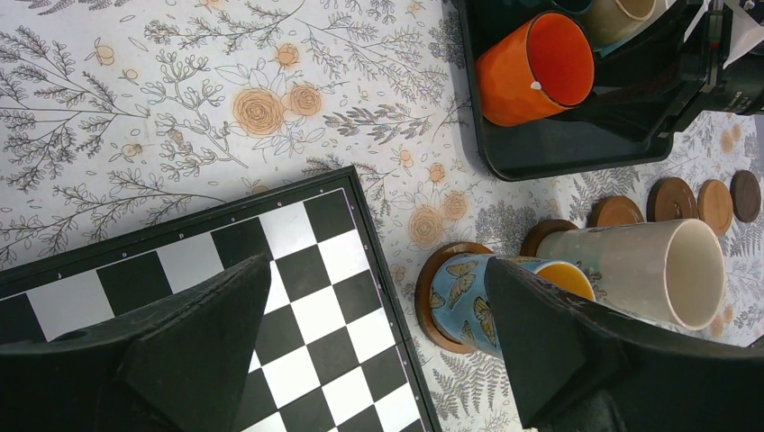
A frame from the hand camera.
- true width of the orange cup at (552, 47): 4 in
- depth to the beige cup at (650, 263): 12 in
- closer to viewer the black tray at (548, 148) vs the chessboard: The chessboard
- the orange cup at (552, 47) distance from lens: 15 in
